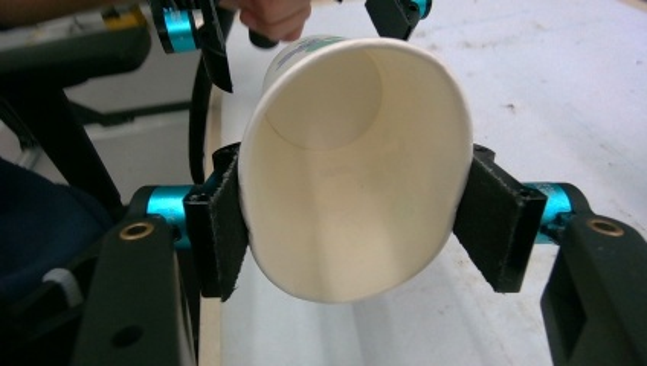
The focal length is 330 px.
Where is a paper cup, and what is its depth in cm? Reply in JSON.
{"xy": [356, 147], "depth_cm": 14.7}
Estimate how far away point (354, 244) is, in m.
0.111
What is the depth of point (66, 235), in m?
0.278
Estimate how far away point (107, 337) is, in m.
0.047
